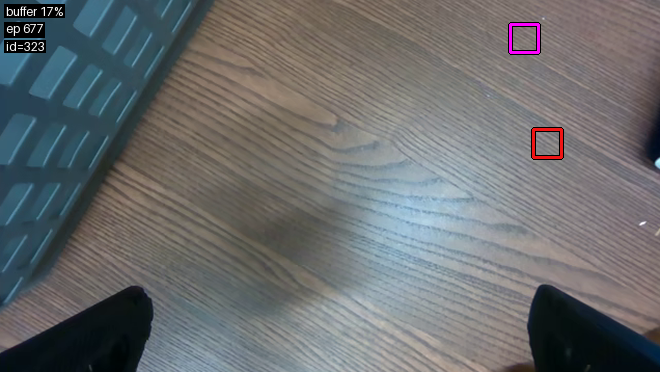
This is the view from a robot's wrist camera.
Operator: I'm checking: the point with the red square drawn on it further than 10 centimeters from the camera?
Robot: Yes
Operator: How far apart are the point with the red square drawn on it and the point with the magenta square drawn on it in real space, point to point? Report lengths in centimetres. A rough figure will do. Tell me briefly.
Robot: ~10 centimeters
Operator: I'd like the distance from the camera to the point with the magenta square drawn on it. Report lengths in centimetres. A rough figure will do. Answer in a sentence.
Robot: I'd say 30 centimeters.
